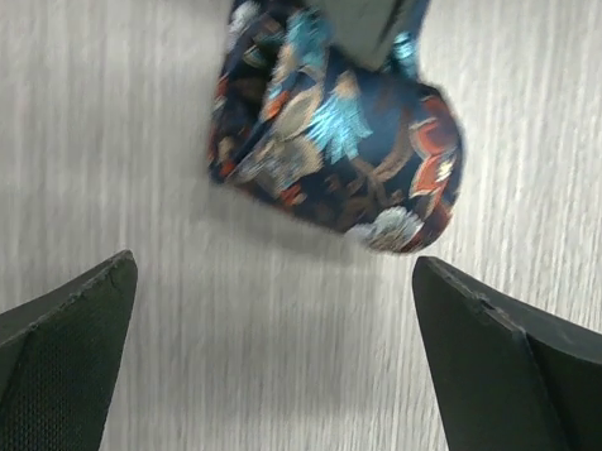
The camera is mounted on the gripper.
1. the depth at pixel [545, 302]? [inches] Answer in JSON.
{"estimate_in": 7.7}
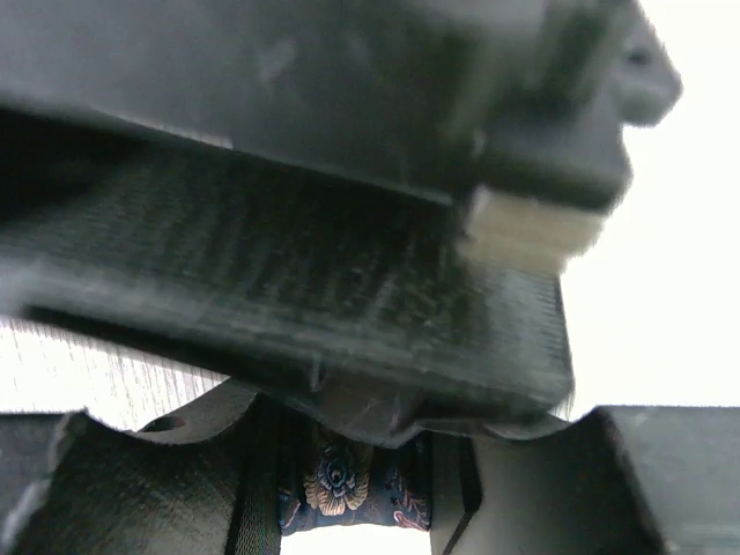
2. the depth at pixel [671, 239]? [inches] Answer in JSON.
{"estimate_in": 5.7}
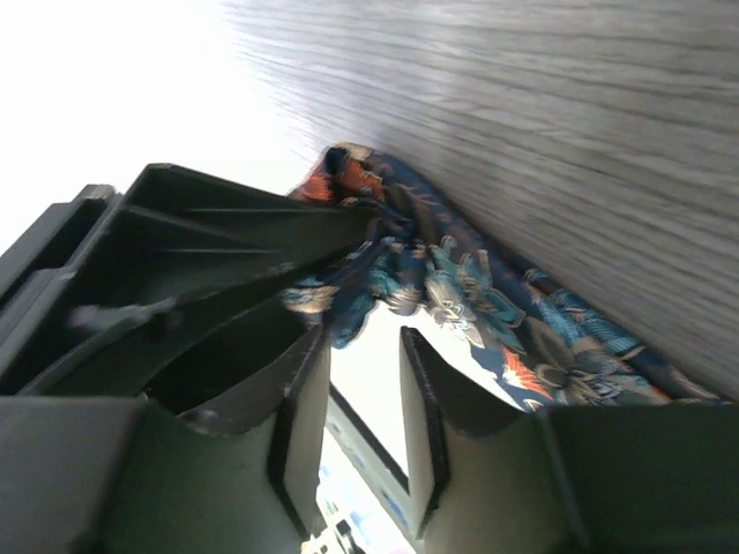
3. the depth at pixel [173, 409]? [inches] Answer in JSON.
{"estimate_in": 5.8}
